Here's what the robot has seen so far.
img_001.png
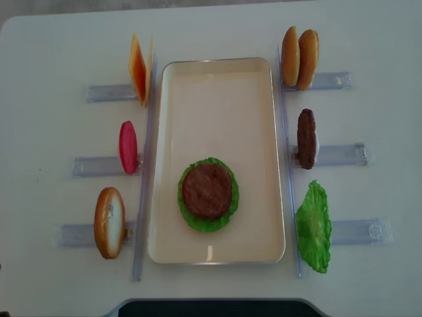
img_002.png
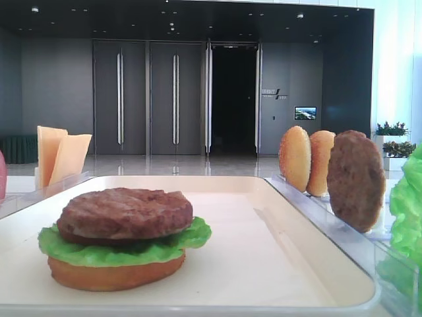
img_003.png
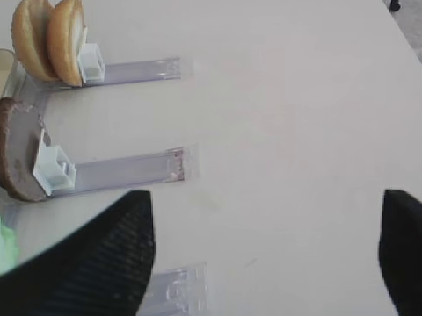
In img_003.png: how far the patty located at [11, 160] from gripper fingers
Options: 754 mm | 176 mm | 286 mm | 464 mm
286 mm
